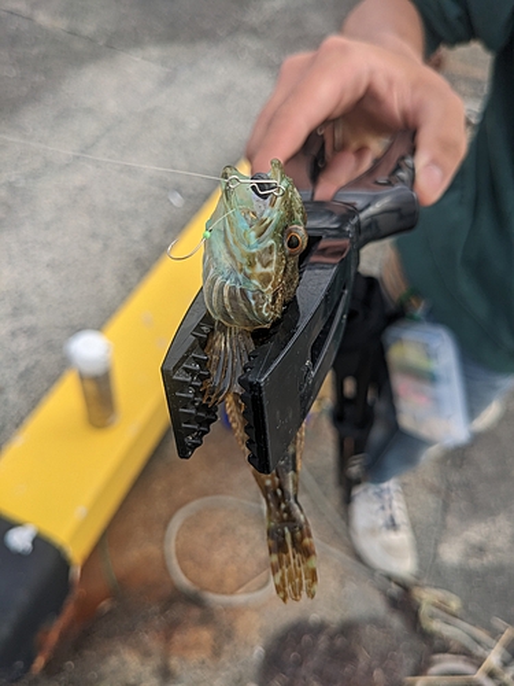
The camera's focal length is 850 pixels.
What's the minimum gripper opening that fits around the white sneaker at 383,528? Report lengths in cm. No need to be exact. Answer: About 9 centimeters
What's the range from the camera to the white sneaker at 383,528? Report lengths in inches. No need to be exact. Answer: About 49 inches
